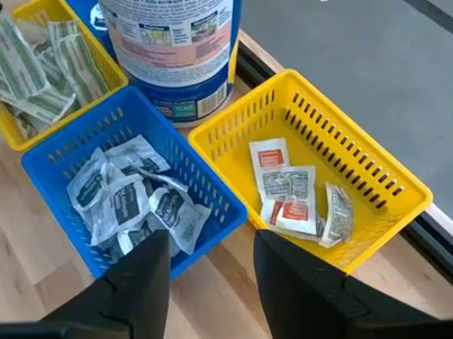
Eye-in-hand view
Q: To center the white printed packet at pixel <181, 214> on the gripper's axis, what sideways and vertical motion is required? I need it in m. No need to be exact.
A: Go 0.01 metres left and 0.07 metres down.
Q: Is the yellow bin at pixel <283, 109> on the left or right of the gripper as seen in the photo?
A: Right!
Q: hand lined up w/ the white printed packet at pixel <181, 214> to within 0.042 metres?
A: No.
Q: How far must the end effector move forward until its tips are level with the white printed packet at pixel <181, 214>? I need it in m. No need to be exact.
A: I'd say 0.17 metres.
